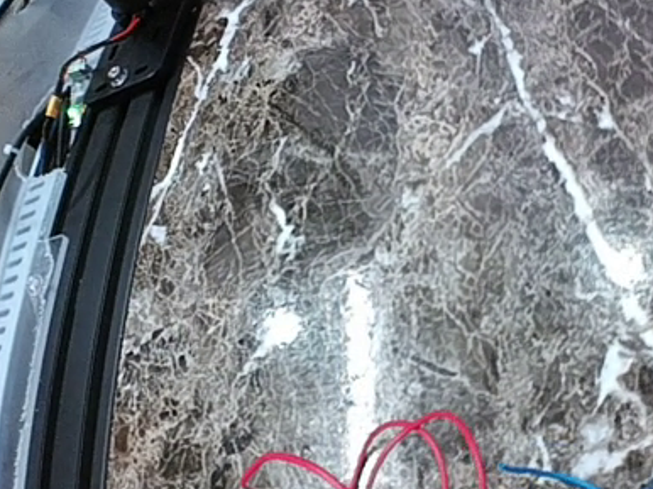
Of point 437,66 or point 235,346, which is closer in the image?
point 235,346

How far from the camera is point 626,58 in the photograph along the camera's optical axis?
206 millimetres

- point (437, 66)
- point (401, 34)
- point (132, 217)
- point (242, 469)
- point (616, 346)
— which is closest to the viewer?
point (616, 346)

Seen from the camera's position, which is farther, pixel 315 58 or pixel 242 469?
pixel 315 58

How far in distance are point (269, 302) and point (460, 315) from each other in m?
0.08

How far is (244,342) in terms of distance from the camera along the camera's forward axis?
22.4 cm

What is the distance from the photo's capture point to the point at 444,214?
0.692 feet

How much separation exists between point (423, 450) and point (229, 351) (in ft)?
0.29

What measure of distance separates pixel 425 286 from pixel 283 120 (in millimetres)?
116

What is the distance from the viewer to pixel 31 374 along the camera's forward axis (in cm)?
26.8

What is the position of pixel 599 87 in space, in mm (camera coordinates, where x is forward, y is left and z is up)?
(205, -106, 63)

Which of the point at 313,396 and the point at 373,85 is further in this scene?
the point at 373,85

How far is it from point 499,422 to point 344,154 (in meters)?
0.13

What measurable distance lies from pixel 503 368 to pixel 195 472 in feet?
0.40

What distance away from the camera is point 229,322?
231 mm

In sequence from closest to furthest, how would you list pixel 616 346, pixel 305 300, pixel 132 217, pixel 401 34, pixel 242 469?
pixel 616 346, pixel 242 469, pixel 305 300, pixel 401 34, pixel 132 217

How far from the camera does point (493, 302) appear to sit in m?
0.19

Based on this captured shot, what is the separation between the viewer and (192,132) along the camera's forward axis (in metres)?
0.30

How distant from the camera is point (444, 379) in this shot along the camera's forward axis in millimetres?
182

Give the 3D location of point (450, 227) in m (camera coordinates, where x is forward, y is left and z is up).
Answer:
(0.207, -0.045, 0.006)

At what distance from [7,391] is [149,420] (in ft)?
0.36

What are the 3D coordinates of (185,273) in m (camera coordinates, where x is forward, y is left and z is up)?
(0.254, 0.063, -0.013)

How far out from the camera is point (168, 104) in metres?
0.32
